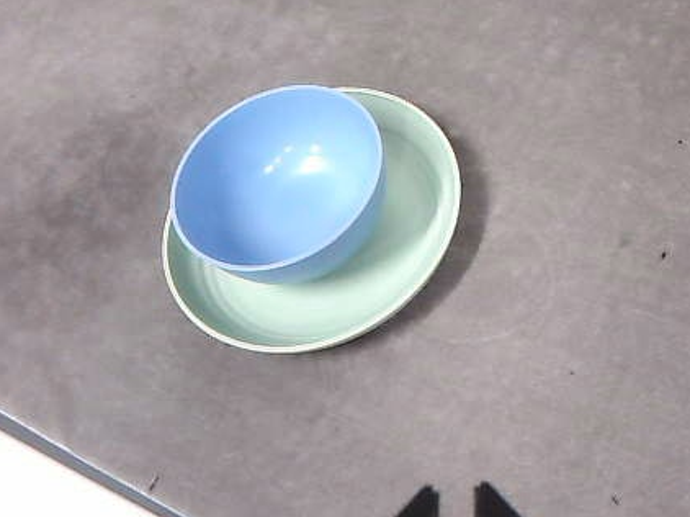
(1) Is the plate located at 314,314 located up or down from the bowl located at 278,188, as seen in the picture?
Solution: down
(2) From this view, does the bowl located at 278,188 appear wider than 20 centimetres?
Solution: No
